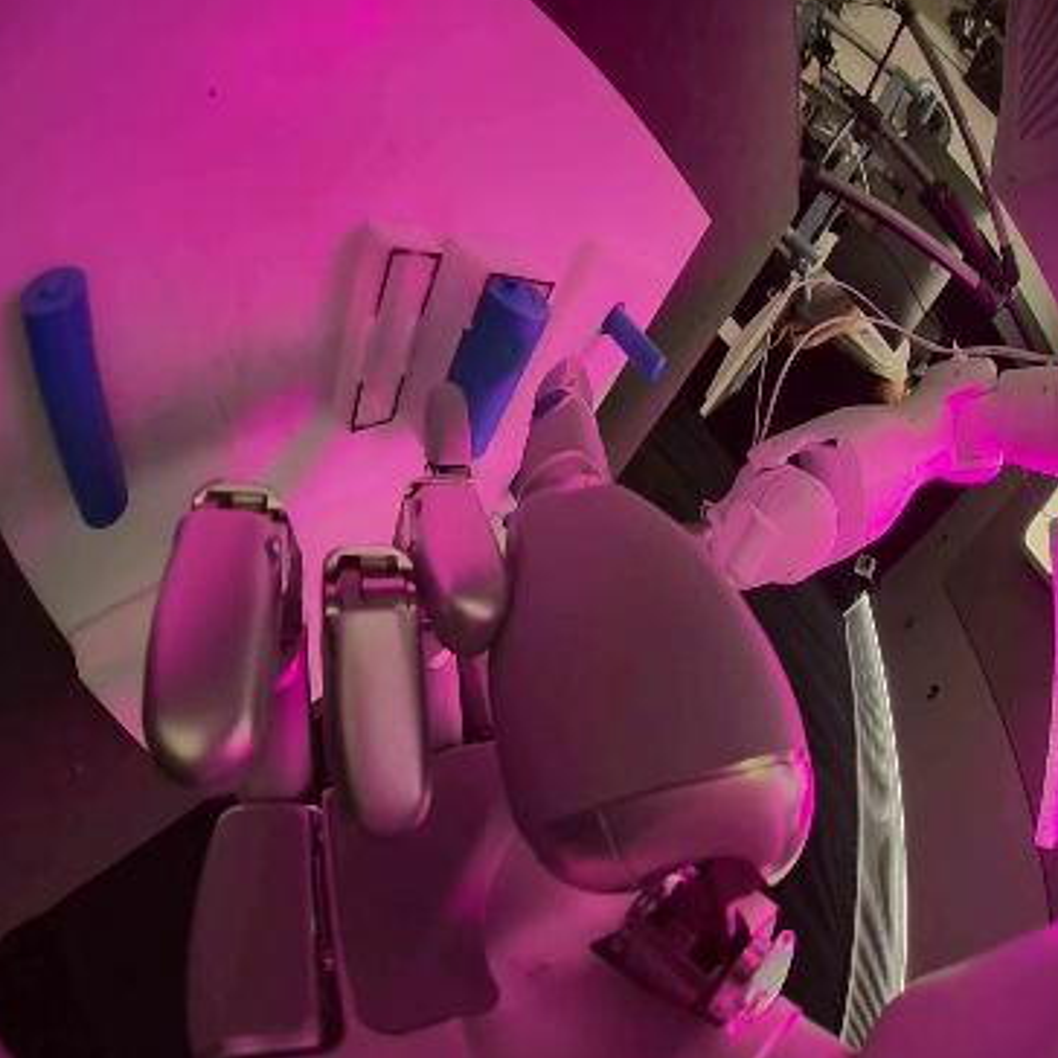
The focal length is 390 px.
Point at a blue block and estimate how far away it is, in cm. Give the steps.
Location: (495, 358)
Opposite edges: (457, 347), (521, 375)
Size in pixels = √((521 - 457)² + (375 - 347)²) = 70 px
Actual size ≈ 2.5 cm
Distance = focal length × actual size / size in pixels = 390 × 2.5 / 70 = 13.9 cm
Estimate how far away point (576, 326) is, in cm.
21.2
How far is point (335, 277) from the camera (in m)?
0.10
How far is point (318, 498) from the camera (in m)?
0.15
